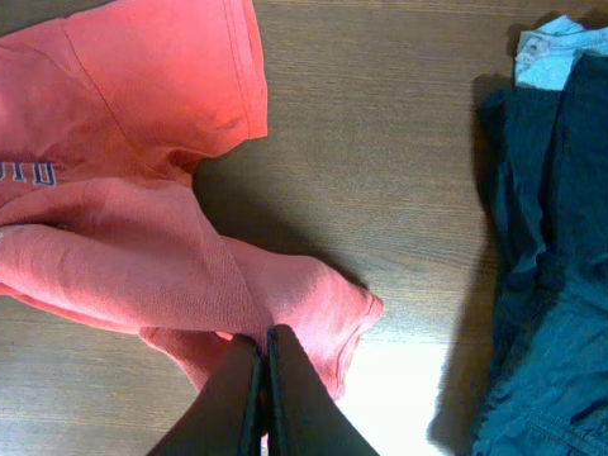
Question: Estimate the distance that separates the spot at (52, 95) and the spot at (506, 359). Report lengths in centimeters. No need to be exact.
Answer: 51 cm or so.

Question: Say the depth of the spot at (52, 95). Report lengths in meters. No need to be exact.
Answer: 0.39 m from the camera.

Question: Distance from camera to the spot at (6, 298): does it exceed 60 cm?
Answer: no

